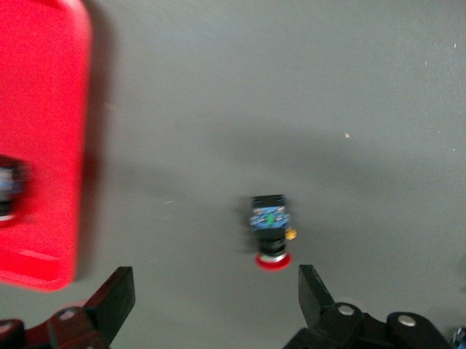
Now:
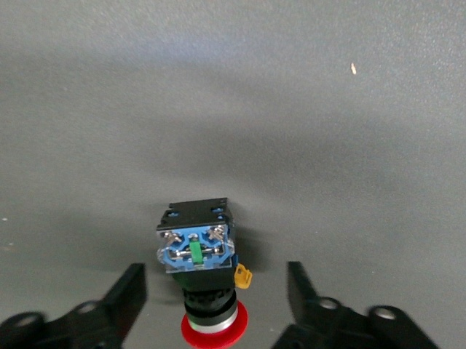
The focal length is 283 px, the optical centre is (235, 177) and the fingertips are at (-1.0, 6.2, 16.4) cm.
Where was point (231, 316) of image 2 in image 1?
[282, 255]
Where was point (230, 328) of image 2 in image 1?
[281, 261]
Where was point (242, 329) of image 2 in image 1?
[287, 262]
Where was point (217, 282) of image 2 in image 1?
[277, 235]
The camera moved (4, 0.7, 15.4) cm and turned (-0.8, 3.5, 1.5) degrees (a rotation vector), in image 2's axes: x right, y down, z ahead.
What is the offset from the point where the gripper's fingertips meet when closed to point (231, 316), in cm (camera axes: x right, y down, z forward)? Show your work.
Same point in image 1: (282, 255)
Lens distortion: small
Corrected for the turn = (282, 255) rotated by (0.8, -3.5, -1.5) degrees = (266, 249)
Shift in y = 249 - 316 = -67 px
Pixels from centre = 249 - 177 = 72 px
Depth = (focal length * move down - pixels from centre * move ahead) / shift = (283 * 0.7 - 72 * 15.4) / (-67) = (198.1 - 1108.8) / (-67) = -910.7 / (-67) = 13.6 cm
Right of the camera = (x - centre x) * depth / focal length = (231 - 235) * 13.6 / 283 = -0.2 cm
Down from the camera = (y - centre y) * depth / focal length = (316 - 177) * 13.6 / 283 = 6.7 cm
From the fingertips = (right, down, depth) - fingertips = (-0.2, 6.7, 13.6) - (-1.0, 6.2, 16.4) = (0.8, 0.5, -2.8) cm
Between the fingers? maybe
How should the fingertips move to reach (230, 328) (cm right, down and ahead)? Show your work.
Same point in image 1: (281, 261)
Lens distortion: small
Corrected for the turn = (281, 261) rotated by (0.8, -3.5, -1.5) degrees = (265, 255)
Shift in y = 255 - 328 = -73 px
Pixels from centre = 255 - 177 = 78 px
Depth = (focal length * move down - pixels from centre * move ahead) / shift = (283 * 0.7 - 78 * 15.4) / (-73) = (198.1 - 1201.2) / (-73) = -1003.1 / (-73) = 13.7 cm
Right of the camera = (x - centre x) * depth / focal length = (230 - 235) * 13.7 / 283 = -0.2 cm
Down from the camera = (y - centre y) * depth / focal length = (328 - 177) * 13.7 / 283 = 7.3 cm
From the fingertips = (right, down, depth) - fingertips = (-0.2, 7.3, 13.7) - (-1.0, 6.2, 16.4) = (0.8, 1.1, -2.7) cm
Between the fingers? maybe
